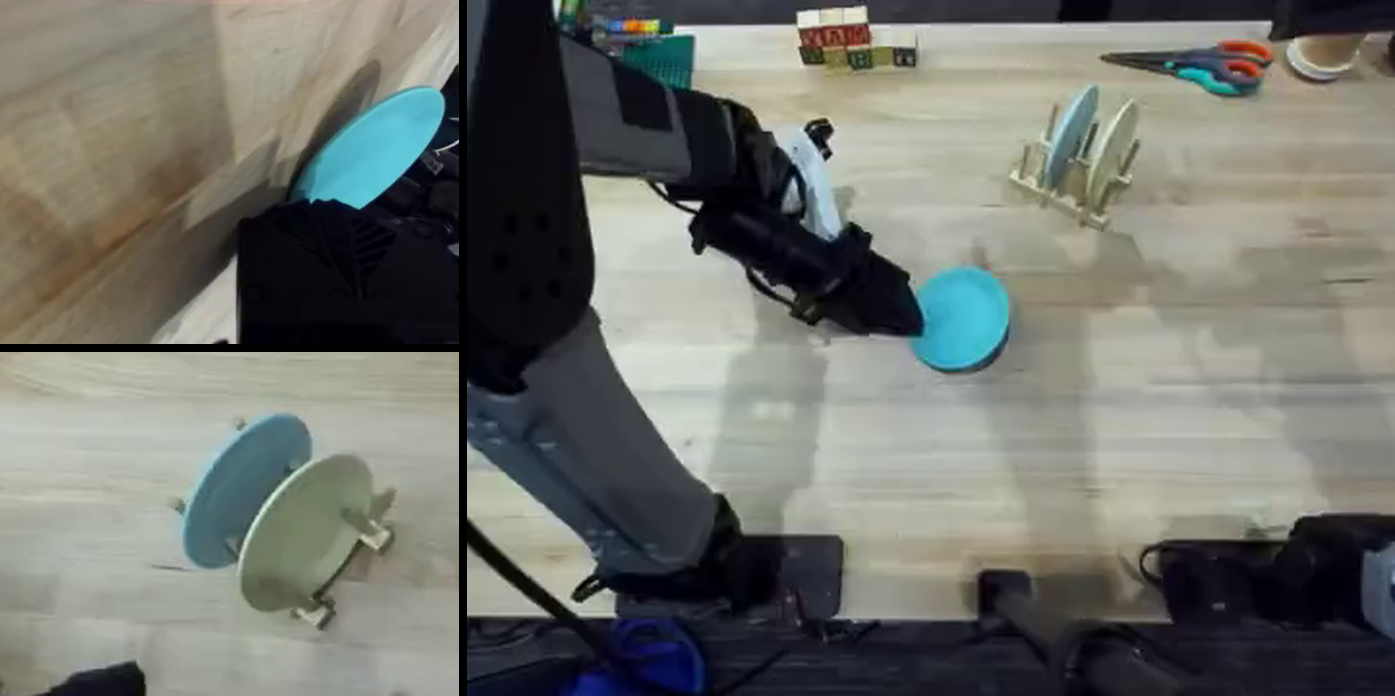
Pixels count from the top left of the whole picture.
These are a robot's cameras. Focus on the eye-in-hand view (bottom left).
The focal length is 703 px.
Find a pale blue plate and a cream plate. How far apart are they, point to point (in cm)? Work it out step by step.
Pale blue plate: at (242, 475), depth ≈ 42.1 cm
Cream plate: at (306, 527), depth ≈ 43.8 cm
Offset in the image plane ≈ 4.8 cm
Depth offset = 43.8 - 42.1 = 1.7 cm
Distance = √(offset in the image plane² + depth offset²) = √(4.8² + 1.7²) = 5.1 cm
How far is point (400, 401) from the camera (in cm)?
51.1
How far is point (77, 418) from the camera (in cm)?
57.4
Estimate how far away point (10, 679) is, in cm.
55.1
